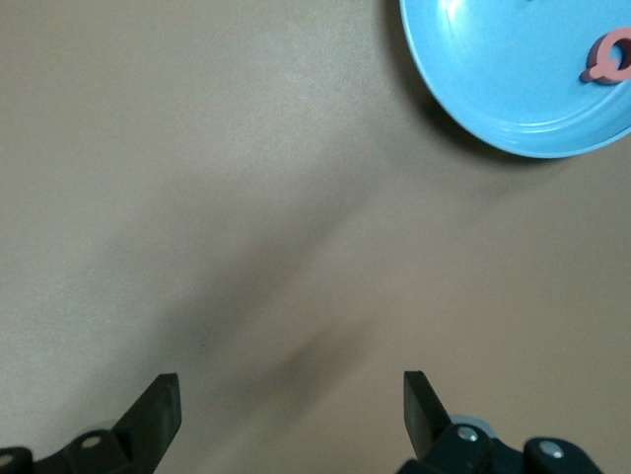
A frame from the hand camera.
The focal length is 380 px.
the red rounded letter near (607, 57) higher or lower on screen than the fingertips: Higher
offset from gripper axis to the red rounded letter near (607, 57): Right by 0.195 m, up by 0.164 m
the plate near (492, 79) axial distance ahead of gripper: 0.093 m
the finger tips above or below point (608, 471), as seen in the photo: Above
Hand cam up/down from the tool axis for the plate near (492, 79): Up
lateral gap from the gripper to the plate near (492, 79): Right by 0.122 m
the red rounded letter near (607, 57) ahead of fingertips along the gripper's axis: 0.092 m
